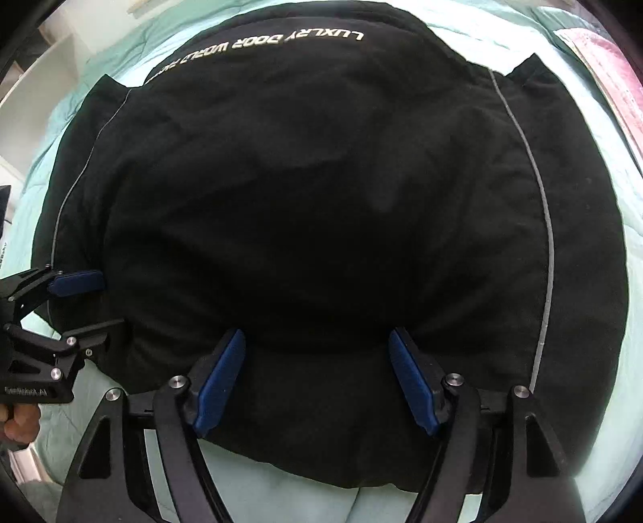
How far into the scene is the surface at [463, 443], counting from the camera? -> Roughly 4.4 cm
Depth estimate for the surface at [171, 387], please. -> Roughly 6.7 cm
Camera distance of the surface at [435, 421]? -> Roughly 6.1 cm
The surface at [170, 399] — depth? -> Roughly 6.2 cm
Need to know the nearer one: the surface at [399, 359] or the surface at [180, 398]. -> The surface at [180, 398]
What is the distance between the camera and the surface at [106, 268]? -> Roughly 10.8 cm
